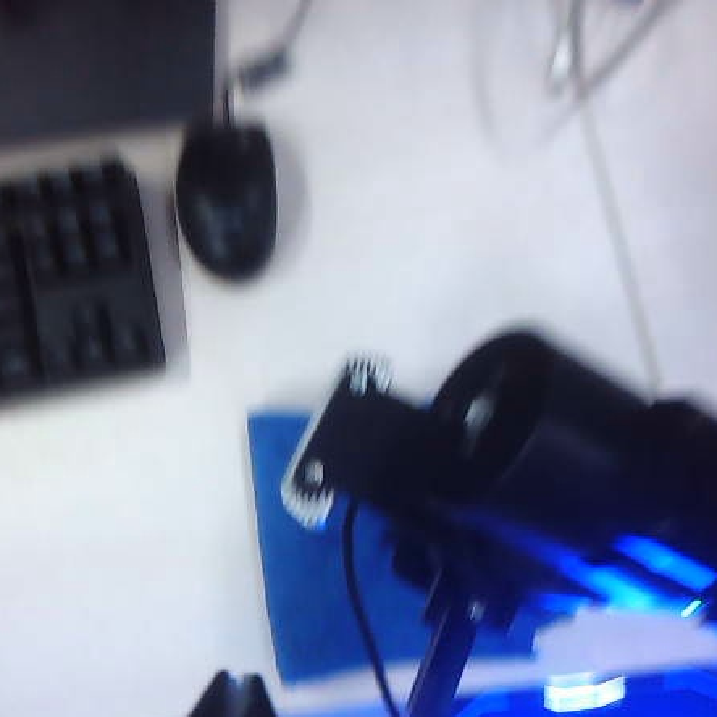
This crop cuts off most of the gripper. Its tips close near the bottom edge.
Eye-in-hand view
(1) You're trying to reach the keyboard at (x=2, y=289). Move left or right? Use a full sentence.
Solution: From the hand's current position, the keyboard is to the left.
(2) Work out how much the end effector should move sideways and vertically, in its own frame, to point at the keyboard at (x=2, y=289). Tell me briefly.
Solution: Go 176mm to the left and 80mm down.
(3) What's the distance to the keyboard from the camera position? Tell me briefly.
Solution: The z-distance from the camera to the keyboard is 437mm.
